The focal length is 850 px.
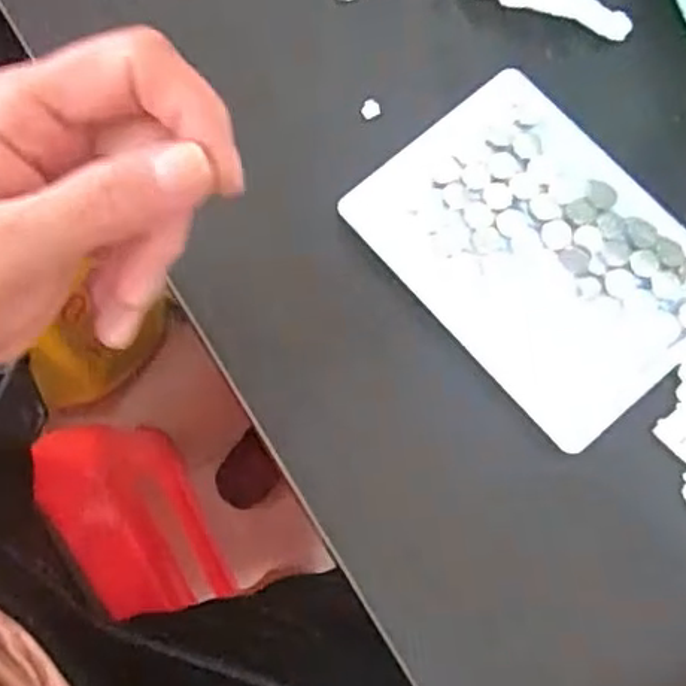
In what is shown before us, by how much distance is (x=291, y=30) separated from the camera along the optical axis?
38.4 cm

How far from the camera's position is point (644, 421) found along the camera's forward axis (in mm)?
339

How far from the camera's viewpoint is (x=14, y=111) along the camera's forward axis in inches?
8.35

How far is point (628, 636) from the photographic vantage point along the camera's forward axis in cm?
34.6

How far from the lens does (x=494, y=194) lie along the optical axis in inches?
13.81

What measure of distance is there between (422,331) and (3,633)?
21.5 centimetres

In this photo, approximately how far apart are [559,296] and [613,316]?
0.070 feet

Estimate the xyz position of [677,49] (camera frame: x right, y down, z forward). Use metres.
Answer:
(0.138, -0.124, 0.384)

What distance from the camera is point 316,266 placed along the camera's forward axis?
1.120 ft

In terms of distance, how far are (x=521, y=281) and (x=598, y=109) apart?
0.087 meters

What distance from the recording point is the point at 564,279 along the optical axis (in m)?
0.349

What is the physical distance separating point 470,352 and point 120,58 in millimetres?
181

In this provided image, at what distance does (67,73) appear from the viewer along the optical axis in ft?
0.699

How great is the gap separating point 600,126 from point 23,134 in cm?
24.9

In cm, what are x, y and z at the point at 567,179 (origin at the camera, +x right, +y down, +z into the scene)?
(8.7, -6.6, 35.8)

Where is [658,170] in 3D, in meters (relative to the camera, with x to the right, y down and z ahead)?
(0.125, -0.071, 0.371)

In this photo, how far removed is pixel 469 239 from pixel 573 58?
0.100m

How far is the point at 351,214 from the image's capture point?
344mm
